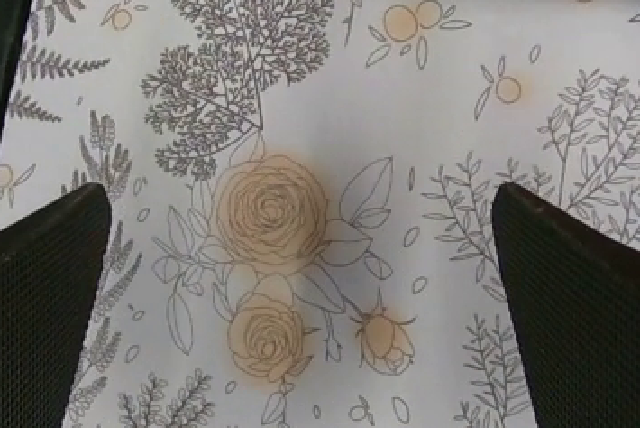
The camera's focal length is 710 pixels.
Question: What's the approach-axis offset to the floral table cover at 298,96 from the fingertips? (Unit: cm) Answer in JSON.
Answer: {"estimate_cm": 7.9}

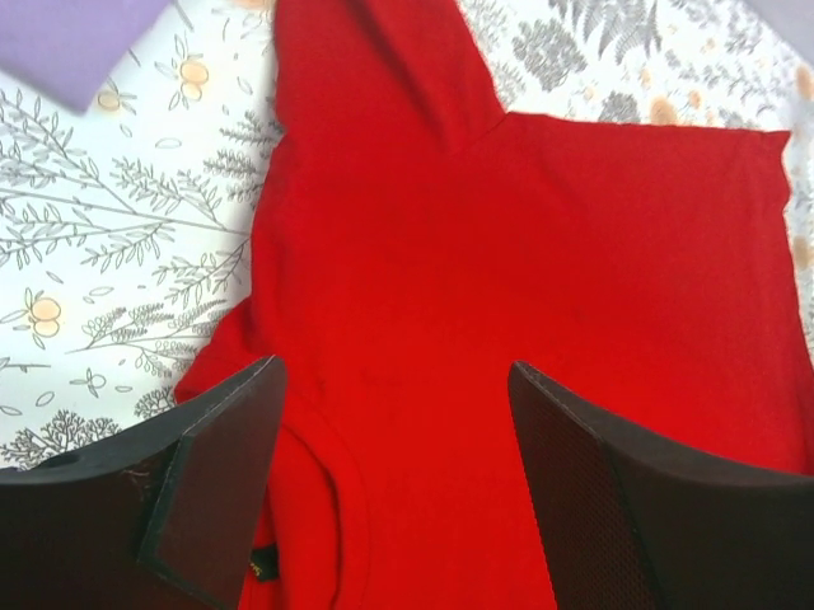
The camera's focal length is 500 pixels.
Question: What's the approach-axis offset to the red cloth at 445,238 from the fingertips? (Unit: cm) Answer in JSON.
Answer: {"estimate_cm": 14.9}

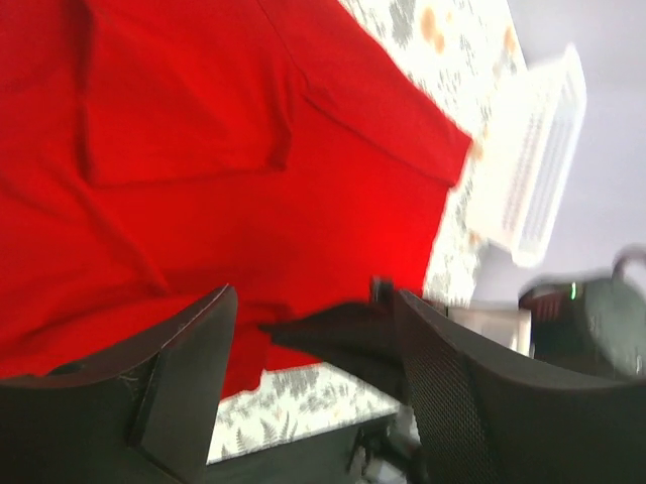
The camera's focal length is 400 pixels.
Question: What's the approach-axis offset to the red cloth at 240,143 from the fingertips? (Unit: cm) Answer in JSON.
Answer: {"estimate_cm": 16.9}

